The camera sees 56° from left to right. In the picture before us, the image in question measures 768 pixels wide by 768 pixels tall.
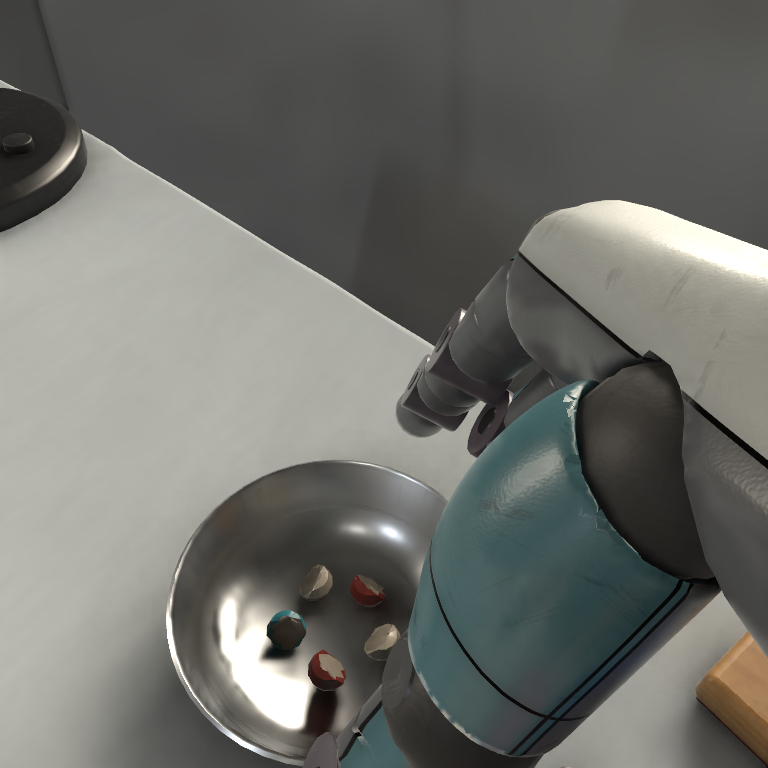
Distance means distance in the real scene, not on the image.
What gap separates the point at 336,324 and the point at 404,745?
247 millimetres

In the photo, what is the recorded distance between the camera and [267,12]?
1086mm

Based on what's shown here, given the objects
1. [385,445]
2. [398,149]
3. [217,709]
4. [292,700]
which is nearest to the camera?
[217,709]

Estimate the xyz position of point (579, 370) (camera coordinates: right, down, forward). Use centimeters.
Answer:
(3.3, -0.2, 12.2)

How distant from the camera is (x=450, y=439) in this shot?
30.1 centimetres

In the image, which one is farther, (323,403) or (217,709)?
(323,403)

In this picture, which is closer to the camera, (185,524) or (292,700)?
(292,700)

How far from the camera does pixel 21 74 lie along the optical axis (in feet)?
5.209

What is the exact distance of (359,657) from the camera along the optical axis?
0.768 feet

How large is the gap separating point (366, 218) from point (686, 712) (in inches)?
40.71

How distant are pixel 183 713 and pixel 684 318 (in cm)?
19.5

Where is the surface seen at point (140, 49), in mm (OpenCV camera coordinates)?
(-462, -635, 1370)

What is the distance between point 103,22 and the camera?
1.408m

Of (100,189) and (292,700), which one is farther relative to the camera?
(100,189)

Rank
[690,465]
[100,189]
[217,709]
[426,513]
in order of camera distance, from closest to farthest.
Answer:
1. [690,465]
2. [217,709]
3. [426,513]
4. [100,189]

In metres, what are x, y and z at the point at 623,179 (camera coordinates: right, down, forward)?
(0.277, -0.237, 0.836)

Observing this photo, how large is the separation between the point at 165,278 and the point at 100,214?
2.89 inches

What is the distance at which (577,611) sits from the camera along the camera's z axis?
3.80 inches

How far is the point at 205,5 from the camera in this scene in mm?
1175

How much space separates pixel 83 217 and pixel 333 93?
76.6 centimetres

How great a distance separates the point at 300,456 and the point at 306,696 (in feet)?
0.318

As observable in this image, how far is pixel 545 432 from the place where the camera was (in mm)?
100

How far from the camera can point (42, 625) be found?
23.9 cm
